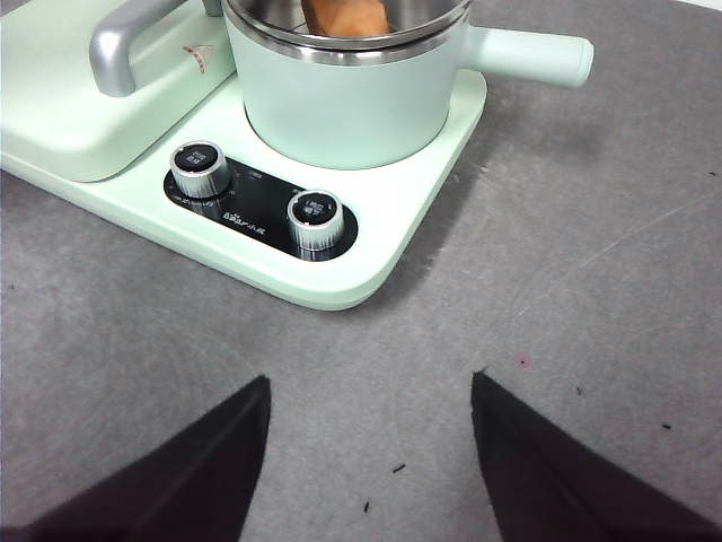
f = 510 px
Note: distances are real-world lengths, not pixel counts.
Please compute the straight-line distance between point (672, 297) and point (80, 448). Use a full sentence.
The straight-line distance between point (672, 297) and point (80, 448) is 39.5 cm.
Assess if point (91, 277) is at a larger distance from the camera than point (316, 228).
Yes.
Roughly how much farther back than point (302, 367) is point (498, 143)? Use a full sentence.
The difference in camera distance, point (498, 143) minus point (302, 367), is 12.6 cm.
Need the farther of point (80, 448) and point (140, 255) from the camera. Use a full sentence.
Of point (80, 448) and point (140, 255), the one farther from the camera is point (140, 255).
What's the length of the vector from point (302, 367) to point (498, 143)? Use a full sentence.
The distance from point (302, 367) to point (498, 143) is 26.5 cm.
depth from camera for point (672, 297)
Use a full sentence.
The range from the camera to point (672, 297) is 36.3 cm.
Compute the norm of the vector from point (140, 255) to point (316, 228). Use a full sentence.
A straight line from point (140, 255) to point (316, 228) would be 15.4 cm long.
